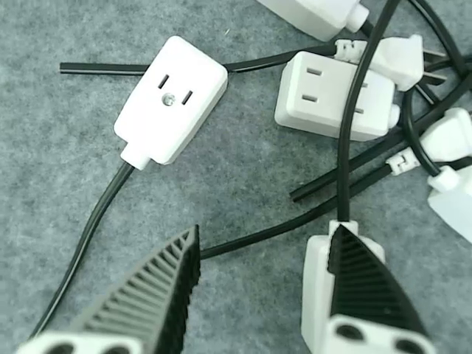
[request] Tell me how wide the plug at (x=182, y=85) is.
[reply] 1.0 inches
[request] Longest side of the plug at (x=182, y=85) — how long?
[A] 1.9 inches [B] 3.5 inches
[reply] A
